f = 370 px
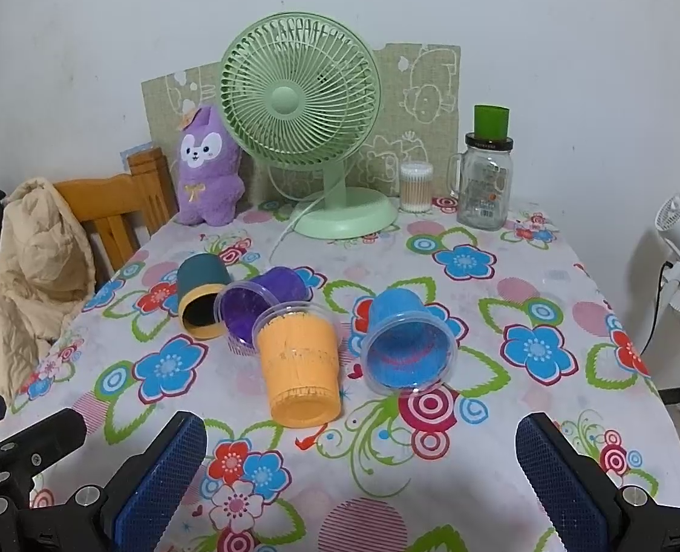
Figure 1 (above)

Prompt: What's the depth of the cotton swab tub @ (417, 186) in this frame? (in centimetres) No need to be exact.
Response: about 59 centimeters

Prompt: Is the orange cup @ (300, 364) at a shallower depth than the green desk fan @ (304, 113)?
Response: yes

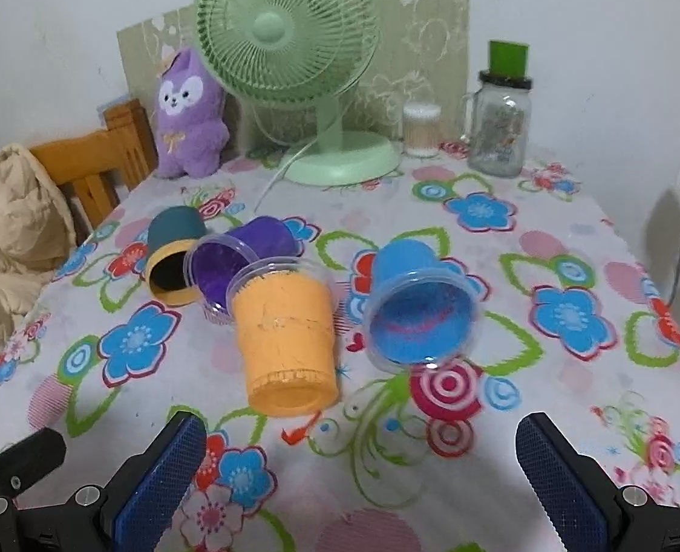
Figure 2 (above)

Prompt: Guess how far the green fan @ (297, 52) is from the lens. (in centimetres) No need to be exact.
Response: about 34 centimeters

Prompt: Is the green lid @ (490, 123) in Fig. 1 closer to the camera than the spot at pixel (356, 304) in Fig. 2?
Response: no

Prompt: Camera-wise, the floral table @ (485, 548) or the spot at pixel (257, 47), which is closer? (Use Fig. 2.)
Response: the floral table @ (485, 548)

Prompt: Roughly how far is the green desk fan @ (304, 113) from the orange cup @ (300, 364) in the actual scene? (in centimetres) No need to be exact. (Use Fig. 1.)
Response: about 30 centimeters

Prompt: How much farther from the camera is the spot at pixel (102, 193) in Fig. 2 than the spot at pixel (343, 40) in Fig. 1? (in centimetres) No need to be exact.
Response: 30 centimeters

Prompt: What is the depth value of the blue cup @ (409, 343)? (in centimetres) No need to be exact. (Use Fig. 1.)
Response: about 33 centimeters

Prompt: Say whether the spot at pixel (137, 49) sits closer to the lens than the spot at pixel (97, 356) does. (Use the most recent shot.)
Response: no

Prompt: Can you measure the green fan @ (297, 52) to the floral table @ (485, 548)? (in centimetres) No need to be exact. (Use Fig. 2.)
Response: about 44 centimeters

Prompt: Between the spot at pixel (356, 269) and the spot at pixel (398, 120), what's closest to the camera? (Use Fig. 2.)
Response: the spot at pixel (356, 269)

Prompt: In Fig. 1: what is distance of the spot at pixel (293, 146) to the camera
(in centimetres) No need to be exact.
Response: about 45 centimeters

